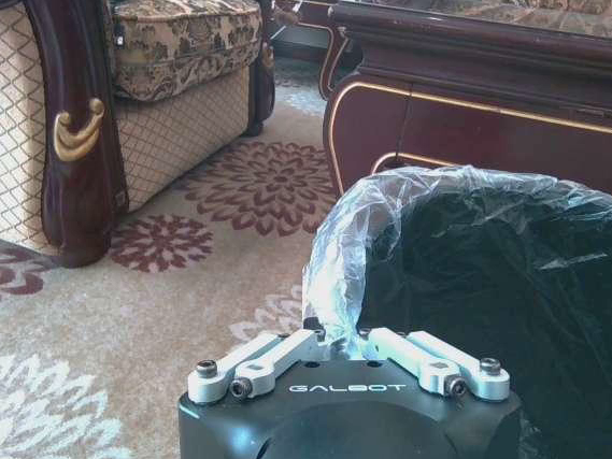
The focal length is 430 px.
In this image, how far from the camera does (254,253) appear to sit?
91.4 cm

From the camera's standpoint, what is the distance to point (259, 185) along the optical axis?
1.177 meters

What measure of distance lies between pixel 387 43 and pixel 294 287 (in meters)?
0.472

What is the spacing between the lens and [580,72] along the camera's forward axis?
0.495 meters

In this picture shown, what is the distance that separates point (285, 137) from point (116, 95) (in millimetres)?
773

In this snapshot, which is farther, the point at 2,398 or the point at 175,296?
the point at 175,296

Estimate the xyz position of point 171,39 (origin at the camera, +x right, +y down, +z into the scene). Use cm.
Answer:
(-25.4, -36.0, 79.7)

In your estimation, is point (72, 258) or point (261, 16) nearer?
point (72, 258)

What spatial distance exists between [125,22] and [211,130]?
0.447 metres

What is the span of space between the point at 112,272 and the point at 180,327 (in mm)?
204

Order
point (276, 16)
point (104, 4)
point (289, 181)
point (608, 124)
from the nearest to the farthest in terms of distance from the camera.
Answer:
point (608, 124) → point (104, 4) → point (289, 181) → point (276, 16)

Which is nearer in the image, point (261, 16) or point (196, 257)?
point (196, 257)

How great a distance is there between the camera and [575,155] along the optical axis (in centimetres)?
55.7

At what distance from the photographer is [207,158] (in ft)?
4.217

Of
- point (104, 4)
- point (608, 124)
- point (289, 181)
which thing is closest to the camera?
point (608, 124)

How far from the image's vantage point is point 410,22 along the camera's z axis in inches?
20.25

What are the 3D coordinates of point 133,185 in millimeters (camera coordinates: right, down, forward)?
(-361, -93, 890)

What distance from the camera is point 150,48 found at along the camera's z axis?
76.7cm

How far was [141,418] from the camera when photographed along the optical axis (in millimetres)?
572

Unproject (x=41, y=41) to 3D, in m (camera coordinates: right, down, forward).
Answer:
(-0.382, -0.272, 0.609)

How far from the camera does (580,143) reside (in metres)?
0.549

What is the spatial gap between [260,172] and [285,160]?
12.5cm

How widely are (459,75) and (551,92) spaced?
11.5 cm
